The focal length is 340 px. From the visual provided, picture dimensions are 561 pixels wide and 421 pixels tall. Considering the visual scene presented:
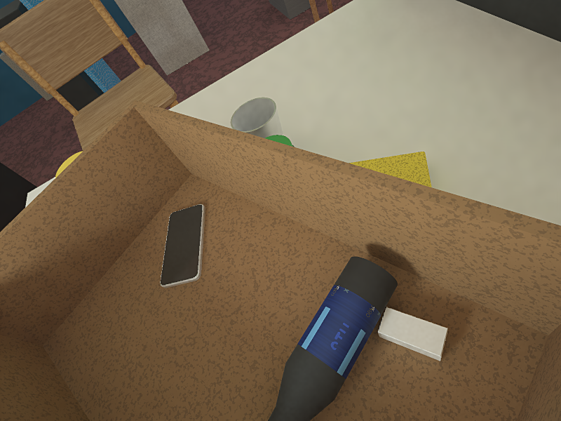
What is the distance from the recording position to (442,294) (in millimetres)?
381

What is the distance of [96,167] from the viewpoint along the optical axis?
1.678 ft

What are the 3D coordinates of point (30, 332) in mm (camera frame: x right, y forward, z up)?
(-387, 520, -189)

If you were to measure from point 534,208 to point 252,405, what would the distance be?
1.324 ft

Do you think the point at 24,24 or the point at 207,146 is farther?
the point at 24,24

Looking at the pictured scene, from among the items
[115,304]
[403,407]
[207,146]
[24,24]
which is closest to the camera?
[403,407]

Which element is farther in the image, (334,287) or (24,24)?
(24,24)

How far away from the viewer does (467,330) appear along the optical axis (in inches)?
13.91

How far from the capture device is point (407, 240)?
0.342m

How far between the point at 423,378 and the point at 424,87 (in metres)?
0.454

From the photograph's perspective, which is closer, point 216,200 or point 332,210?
point 332,210

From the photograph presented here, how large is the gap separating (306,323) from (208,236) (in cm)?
22.2

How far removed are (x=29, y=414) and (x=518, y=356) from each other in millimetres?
524

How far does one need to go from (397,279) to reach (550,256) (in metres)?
0.187

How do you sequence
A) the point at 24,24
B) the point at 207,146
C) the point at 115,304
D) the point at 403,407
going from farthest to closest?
the point at 24,24
the point at 115,304
the point at 207,146
the point at 403,407

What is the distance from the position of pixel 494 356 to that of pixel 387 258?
14.2 cm

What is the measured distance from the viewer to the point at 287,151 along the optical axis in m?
0.351

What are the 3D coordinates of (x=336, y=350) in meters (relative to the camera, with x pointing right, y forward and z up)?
(0.056, 0.334, -0.139)

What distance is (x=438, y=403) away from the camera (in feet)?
1.077

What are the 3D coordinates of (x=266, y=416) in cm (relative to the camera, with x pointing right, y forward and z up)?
(-1.5, 37.4, -22.9)

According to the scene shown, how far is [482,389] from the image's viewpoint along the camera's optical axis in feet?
1.059

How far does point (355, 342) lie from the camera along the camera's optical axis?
34.0 cm

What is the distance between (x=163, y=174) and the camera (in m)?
0.605
